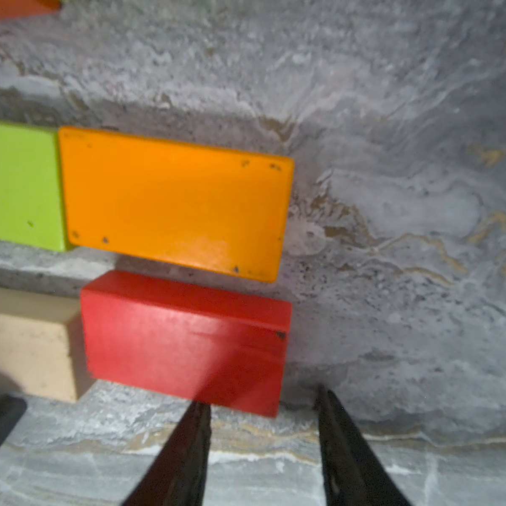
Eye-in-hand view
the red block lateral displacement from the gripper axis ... 2.4 centimeters to the left.
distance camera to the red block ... 8.1 centimeters.
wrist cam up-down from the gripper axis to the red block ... 2.9 centimeters up.
